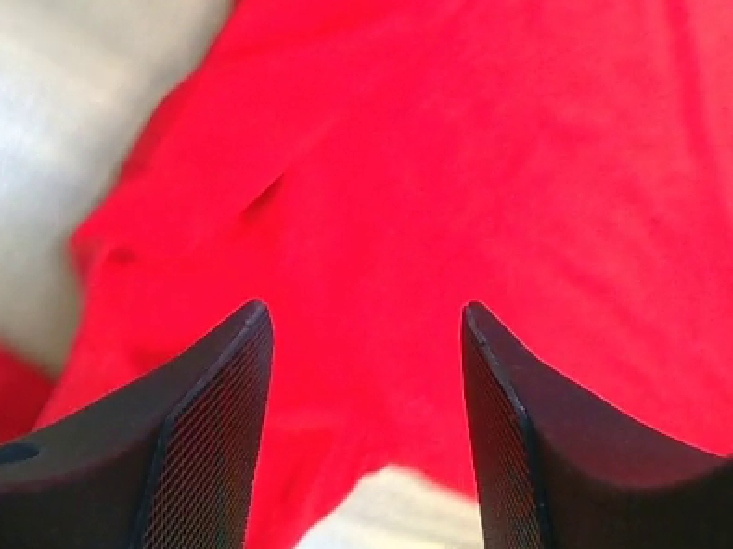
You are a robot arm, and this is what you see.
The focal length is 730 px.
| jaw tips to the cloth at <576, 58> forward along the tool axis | 22.0cm. |
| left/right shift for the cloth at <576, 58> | Right 9.9cm. |
